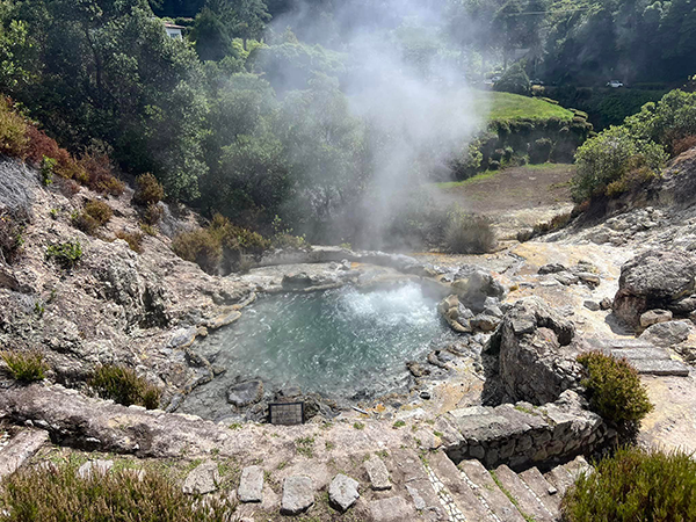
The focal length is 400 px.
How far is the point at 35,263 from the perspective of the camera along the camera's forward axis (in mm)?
10453

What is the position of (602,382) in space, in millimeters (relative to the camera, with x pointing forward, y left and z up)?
(7449, -4702, -2239)

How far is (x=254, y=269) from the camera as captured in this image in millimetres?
18688

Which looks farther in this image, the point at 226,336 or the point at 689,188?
the point at 689,188

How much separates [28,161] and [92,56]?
28.8 ft

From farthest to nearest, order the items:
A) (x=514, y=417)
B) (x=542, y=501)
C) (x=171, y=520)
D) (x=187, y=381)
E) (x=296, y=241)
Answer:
1. (x=296, y=241)
2. (x=187, y=381)
3. (x=514, y=417)
4. (x=542, y=501)
5. (x=171, y=520)

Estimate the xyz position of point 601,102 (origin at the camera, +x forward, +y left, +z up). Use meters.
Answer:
(48.38, -30.40, 18.99)

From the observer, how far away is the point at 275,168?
21109mm

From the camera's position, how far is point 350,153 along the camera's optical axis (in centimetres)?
2227

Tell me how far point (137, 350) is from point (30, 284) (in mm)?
3216

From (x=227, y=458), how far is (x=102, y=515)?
2.12m

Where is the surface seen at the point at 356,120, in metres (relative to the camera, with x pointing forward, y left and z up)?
(23.00, -0.50, 8.04)

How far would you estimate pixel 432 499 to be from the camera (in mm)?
5250

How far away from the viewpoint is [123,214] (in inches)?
622

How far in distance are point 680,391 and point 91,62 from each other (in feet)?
79.4

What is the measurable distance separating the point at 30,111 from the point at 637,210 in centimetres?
2627

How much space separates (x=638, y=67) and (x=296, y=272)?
58879 mm

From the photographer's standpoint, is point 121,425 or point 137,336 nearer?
point 121,425

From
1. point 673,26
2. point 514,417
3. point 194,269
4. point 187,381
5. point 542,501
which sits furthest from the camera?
point 673,26

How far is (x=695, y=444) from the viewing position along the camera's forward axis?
270 inches

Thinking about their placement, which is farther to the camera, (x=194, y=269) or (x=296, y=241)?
(x=296, y=241)

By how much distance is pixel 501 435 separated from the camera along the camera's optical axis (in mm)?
6570

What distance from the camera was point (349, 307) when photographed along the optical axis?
15711 mm
